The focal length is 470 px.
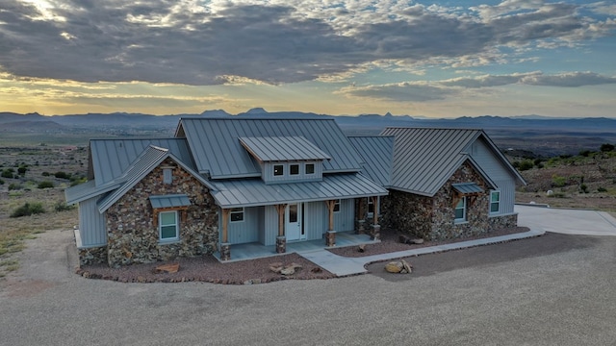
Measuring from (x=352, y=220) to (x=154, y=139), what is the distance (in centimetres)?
991

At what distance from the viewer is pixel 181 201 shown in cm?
1733

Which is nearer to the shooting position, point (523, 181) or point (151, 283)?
point (151, 283)

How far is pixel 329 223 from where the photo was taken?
19.7 metres

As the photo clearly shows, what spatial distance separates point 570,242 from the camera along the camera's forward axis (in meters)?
21.4

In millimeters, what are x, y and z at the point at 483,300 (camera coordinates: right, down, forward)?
(5276, 3830, 14016)

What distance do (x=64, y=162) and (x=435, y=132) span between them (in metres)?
58.1

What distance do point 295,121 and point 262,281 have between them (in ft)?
34.8

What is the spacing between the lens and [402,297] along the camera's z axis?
14148mm

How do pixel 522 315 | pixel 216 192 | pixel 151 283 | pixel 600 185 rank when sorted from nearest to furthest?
1. pixel 522 315
2. pixel 151 283
3. pixel 216 192
4. pixel 600 185

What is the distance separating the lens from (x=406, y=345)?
36.2ft

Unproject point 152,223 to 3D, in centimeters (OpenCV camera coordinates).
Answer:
(-574, 186, 1722)

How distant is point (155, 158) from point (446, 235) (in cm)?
1323

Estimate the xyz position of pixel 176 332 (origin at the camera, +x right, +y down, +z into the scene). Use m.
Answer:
(-3.28, 3.98, 11.66)

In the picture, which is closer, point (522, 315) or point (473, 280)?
point (522, 315)

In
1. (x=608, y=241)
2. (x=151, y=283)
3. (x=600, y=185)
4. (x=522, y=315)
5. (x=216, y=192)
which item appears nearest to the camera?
(x=522, y=315)

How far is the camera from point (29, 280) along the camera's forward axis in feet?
51.1

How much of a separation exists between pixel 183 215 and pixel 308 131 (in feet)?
28.0

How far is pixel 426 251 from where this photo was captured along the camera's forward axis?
1950cm

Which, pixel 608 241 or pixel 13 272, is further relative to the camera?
pixel 608 241

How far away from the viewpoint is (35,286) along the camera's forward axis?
14914 millimetres

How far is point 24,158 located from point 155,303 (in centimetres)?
7092

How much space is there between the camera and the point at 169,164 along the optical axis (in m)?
17.4
